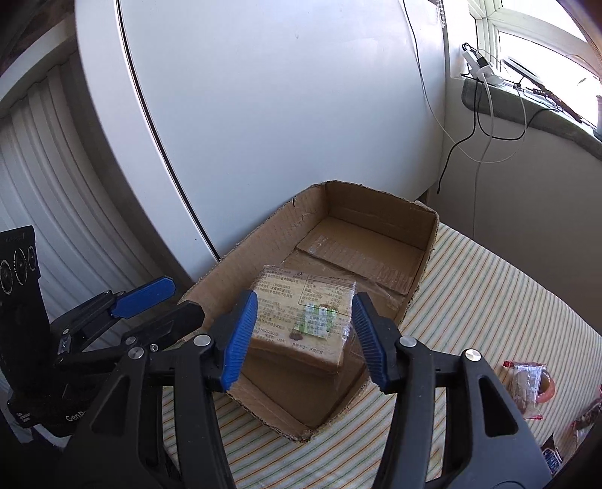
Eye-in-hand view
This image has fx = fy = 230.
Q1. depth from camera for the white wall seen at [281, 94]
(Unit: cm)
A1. 21.4 cm

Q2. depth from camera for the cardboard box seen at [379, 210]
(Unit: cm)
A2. 28.2 cm

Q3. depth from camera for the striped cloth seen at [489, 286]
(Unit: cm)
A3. 20.7 cm

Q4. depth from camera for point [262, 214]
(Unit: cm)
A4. 27.7 cm

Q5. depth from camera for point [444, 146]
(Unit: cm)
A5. 48.5 cm

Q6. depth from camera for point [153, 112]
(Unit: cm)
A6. 14.5 cm

